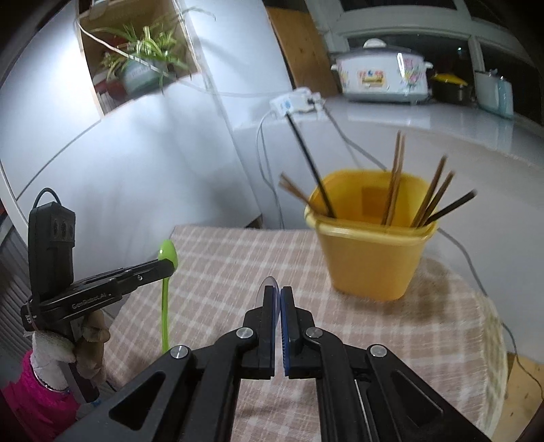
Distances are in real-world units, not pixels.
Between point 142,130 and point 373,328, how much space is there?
0.605m

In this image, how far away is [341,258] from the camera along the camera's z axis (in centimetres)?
22.2

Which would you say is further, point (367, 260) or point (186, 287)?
point (186, 287)

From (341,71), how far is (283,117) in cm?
21.9

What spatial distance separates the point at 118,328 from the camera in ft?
1.077

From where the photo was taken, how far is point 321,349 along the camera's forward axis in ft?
0.219

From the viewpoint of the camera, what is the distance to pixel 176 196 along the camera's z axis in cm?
51.9

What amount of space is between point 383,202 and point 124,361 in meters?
0.513

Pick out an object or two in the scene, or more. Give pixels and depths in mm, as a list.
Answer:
- checked cloth (217, 265): 397 mm

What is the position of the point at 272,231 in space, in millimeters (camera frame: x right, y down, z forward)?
(-4, -9, 431)

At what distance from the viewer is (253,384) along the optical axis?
212mm

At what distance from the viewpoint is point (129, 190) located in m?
0.420

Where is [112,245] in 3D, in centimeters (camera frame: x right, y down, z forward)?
(-42.2, 2.7, 42.7)

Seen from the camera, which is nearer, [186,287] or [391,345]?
[391,345]

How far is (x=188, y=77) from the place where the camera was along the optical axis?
0.401 metres

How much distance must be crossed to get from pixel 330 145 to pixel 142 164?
1.432 feet

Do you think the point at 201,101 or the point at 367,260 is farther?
the point at 201,101

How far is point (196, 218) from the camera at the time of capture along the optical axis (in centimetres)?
58.3
